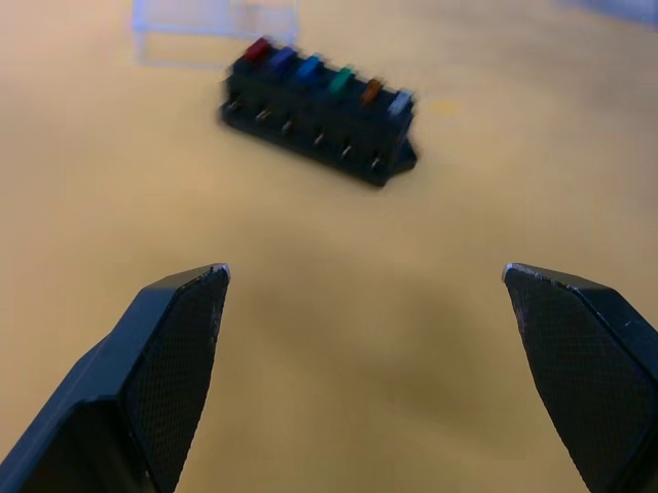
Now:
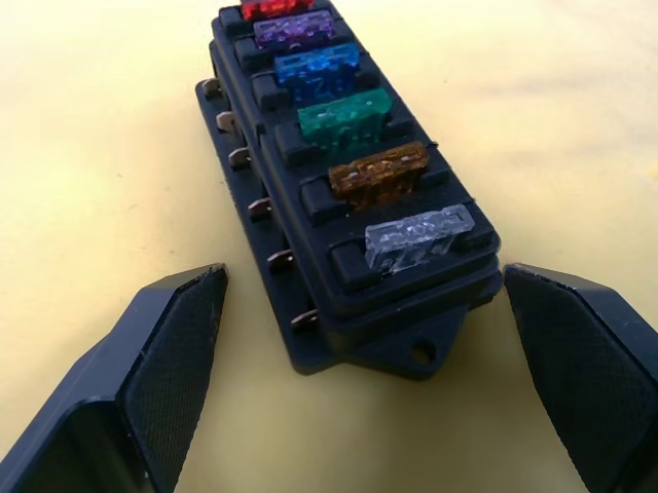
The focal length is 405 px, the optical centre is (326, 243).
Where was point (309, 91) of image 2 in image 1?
[279, 77]
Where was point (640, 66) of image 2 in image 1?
[435, 59]
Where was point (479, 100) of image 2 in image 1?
hidden
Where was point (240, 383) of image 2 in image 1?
[275, 214]
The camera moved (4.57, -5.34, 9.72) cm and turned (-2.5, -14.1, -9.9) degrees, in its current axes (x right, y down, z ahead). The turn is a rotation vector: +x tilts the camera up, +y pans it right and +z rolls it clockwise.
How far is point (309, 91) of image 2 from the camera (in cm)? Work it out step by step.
Same point in image 1: (279, 77)
Lens distortion: small
Corrected for the turn = (279, 77) rotated by (2.5, 14.1, 9.9) degrees = (411, 57)
Parallax in x = 411 - 309 = 102 px
Pixels from centre = 411 - 326 = 85 px
Depth = (focal length * move right - pixels from centre * move ahead) / parallax = (405 * 4.57 - 85 * 9.72) / 102 = (1850.85 - 826.2) / 102 = 1024.65 / 102 = 10.0 cm
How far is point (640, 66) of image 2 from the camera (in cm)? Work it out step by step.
Same point in image 1: (435, 59)
Lens distortion: too large to triangulate
Depth ~ 15.2 cm
